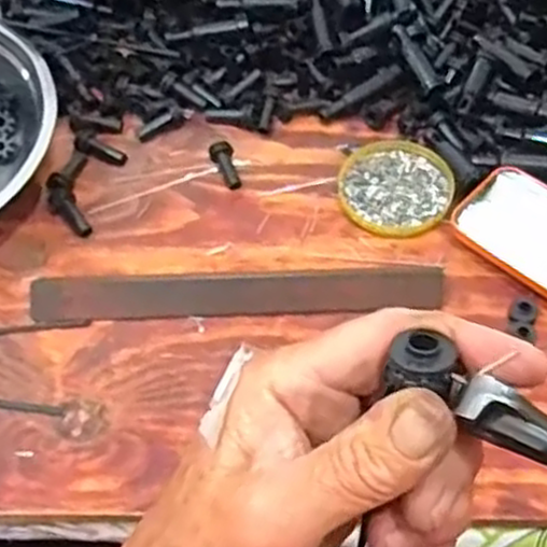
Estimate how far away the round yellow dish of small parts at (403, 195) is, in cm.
60.4
